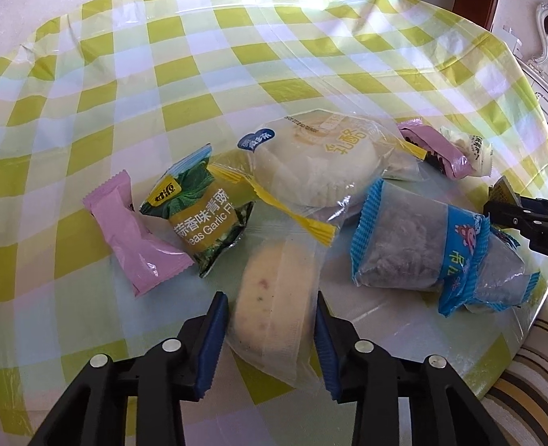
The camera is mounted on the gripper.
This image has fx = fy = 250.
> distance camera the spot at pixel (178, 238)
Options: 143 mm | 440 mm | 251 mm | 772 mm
143 mm
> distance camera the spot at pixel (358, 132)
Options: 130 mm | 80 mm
130 mm
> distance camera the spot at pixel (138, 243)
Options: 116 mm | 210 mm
116 mm
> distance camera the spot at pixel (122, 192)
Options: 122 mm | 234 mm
122 mm
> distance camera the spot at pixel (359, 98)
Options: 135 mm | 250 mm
250 mm
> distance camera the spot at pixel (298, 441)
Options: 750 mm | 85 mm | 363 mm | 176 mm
85 mm
